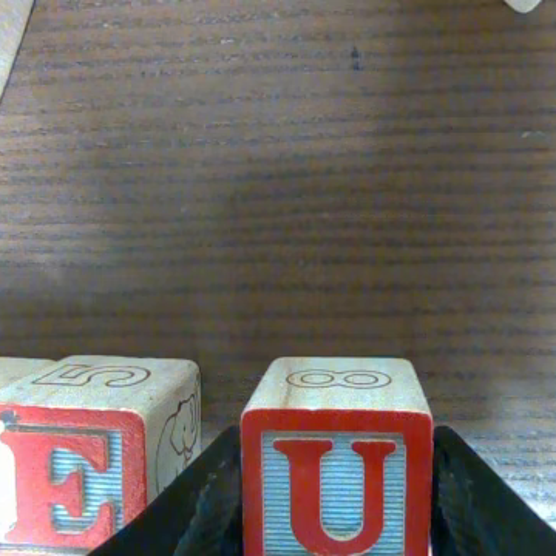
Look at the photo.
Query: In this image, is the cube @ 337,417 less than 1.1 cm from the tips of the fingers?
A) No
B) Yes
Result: A
